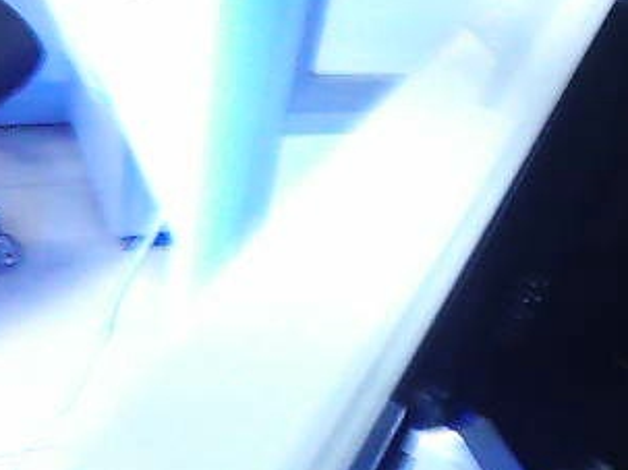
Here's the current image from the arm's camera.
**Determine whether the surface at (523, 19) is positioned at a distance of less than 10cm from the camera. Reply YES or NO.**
NO.

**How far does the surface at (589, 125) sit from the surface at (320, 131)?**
30.8cm.

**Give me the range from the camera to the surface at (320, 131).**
60.7cm.

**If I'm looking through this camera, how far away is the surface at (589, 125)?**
31.3cm.

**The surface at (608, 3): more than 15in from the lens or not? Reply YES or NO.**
NO.

